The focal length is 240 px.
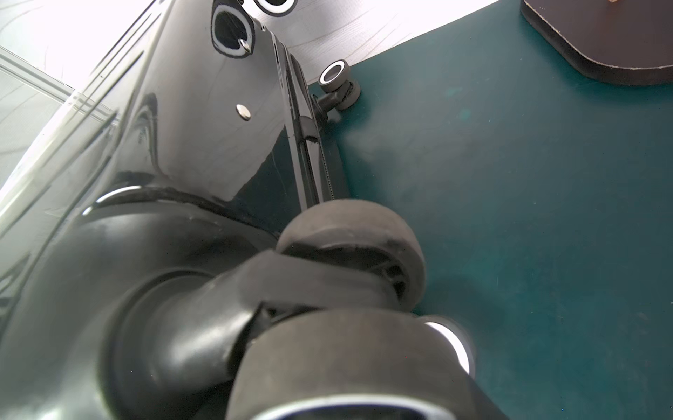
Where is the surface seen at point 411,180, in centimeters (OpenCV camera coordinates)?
(9.0, -3.2, 28.6)

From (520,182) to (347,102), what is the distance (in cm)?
27.0

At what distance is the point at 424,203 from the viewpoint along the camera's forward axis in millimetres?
267

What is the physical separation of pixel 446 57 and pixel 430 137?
12.8 cm

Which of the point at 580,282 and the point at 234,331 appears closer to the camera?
the point at 234,331

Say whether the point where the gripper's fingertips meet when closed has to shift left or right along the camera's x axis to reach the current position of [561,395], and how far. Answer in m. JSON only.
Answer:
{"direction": "right", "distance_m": 0.156}

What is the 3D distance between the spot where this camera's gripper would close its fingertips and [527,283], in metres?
0.188

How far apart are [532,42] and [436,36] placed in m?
0.131

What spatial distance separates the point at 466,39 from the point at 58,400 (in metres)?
0.461

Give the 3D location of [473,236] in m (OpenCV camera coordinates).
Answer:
(0.133, 0.025, 0.230)

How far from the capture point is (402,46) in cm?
39.3

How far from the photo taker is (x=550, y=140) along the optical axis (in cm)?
22.9

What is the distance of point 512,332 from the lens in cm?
18.9

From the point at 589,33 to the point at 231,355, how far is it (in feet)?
1.245

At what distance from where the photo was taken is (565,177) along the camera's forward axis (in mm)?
212

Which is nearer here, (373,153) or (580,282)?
(580,282)

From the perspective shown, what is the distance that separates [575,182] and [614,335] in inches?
4.49

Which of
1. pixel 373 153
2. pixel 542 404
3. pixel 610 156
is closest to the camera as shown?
pixel 542 404

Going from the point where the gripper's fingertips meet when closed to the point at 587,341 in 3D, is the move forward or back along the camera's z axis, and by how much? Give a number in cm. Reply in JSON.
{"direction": "forward", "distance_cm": 7.3}

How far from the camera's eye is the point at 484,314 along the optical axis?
0.202 meters

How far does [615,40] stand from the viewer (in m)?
0.217

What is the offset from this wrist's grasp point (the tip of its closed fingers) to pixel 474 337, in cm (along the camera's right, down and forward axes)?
(11.6, 5.1, 10.4)

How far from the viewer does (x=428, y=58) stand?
352 millimetres

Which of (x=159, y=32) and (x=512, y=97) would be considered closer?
(x=159, y=32)

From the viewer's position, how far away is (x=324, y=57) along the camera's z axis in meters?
0.454

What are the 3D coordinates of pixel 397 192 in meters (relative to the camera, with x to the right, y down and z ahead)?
(0.074, -0.018, 0.289)

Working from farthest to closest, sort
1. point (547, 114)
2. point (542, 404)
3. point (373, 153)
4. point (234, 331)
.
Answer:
point (373, 153)
point (547, 114)
point (542, 404)
point (234, 331)
